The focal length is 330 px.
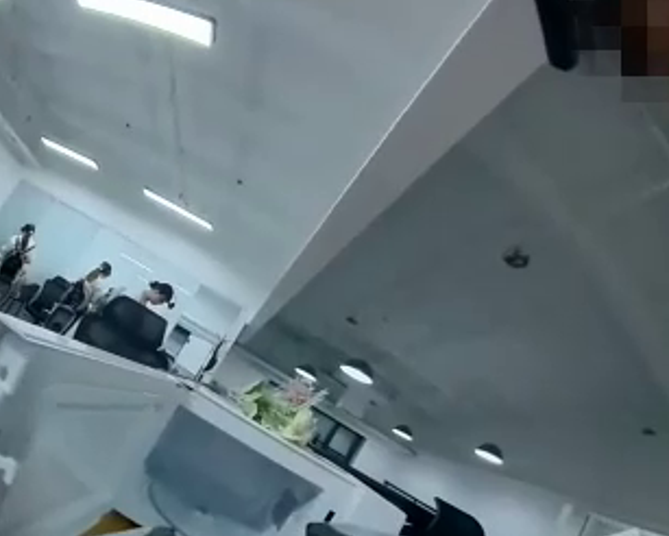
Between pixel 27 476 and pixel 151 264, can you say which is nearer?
pixel 27 476

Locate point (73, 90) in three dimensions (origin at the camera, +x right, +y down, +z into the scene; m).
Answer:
(-3.045, -2.534, 3.364)

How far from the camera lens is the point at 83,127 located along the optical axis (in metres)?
3.914

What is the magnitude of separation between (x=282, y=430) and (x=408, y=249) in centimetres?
307.3

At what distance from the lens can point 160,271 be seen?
4762 mm

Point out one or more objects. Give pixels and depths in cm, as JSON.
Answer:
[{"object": "plate", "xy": [219, 519], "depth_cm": 46.6}]

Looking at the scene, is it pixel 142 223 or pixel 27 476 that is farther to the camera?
pixel 142 223

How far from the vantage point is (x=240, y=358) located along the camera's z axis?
5.143 m

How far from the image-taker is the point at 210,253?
5.301m

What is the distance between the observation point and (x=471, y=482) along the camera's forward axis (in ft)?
17.506

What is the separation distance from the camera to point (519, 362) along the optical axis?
371.0cm

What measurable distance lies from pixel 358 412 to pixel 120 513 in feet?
19.789

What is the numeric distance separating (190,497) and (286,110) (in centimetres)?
329.2

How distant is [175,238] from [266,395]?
17.207ft

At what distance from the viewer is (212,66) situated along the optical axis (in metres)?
2.925

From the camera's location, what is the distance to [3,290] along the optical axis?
10.157 ft

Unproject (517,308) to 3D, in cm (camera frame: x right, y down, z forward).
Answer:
(181.8, 31.3, 324.3)

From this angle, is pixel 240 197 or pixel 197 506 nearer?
pixel 197 506
